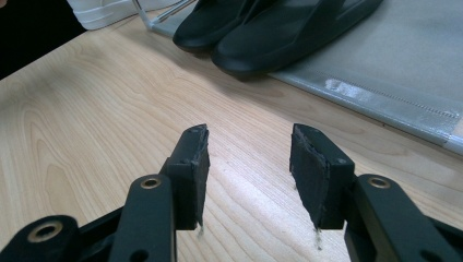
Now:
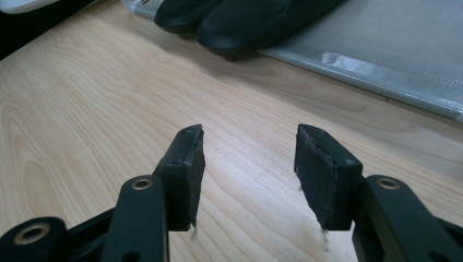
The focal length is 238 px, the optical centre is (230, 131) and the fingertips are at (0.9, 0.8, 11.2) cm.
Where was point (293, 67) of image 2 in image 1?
[299, 90]
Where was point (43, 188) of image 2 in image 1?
[63, 190]
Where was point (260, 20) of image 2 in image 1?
[271, 47]
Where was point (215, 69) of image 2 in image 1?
[227, 88]
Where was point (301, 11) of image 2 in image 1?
[309, 41]
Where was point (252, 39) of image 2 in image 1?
[263, 64]
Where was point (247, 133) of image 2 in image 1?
[256, 149]
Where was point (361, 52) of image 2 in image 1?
[362, 81]
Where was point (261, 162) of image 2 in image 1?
[268, 176]
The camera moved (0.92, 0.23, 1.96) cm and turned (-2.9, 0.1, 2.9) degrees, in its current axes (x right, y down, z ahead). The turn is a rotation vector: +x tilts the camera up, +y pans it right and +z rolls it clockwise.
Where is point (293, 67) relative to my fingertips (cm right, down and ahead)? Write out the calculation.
In image 1: (299, 90)
Lens distortion: small
Without the rotation = (299, 90) rotated by (2.9, -0.1, -2.9) degrees = (297, 74)
Disparity in y = 74 - 67 = 7 px, too small to triangulate
Depth ~ 22.2 cm
Right of the camera = (x - centre x) * depth / focal length = (293 - 230) * 22.2 / 238 = 5.9 cm
Down from the camera = (y - centre y) * depth / focal length = (67 - 131) * 22.2 / 238 = -6.0 cm
Offset = (right, down, depth) - fingertips = (5.9, -6.0, 22.2) - (0.9, 0.8, 11.2) = (5.0, -6.8, 11.0) cm
Is that point where the fingertips would close? no
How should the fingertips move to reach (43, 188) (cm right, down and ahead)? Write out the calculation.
In image 1: (63, 190)
Lens distortion: small
Without the rotation = (63, 190) rotated by (2.9, -0.1, -2.9) degrees = (67, 186)
Disparity in x = 67 - 43 = 24 px
Pixels from centre = 67 - 230 = -163 px
Depth = (focal length * move right - pixels from centre * move ahead) / disparity = (238 * 0.92 - (-163) * 1.96) / 24 = (218.96 - (-319.48)) / 24 = 538.44 / 24 = 22.4 cm
Right of the camera ~ -17.8 cm
Down from the camera ~ 5.4 cm
Offset = (right, down, depth) - fingertips = (-17.8, 5.4, 22.4) - (0.9, 0.8, 11.2) = (-18.7, 4.6, 11.2) cm
Is that point where the fingertips would close? no
